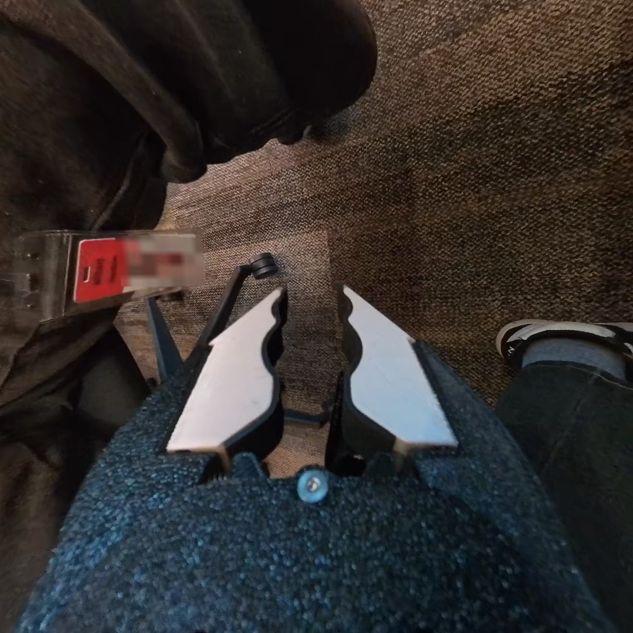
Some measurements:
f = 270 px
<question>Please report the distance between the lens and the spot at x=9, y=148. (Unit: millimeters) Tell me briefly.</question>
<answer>Approximately 139 millimeters.</answer>
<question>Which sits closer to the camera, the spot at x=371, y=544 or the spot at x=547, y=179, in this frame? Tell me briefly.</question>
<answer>Closer: the spot at x=371, y=544</answer>
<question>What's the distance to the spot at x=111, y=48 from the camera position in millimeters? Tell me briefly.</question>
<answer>Around 132 millimeters.</answer>
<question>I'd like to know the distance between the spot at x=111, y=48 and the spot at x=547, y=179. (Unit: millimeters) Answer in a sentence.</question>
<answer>That's roughly 533 millimeters.</answer>
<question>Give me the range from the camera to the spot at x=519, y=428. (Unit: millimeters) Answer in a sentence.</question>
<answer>It's roughly 217 millimeters from the lens.</answer>
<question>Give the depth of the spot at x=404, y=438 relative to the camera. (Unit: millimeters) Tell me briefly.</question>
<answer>Close to 64 millimeters.</answer>
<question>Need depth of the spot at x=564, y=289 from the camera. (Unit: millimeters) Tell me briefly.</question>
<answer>419 millimeters.</answer>
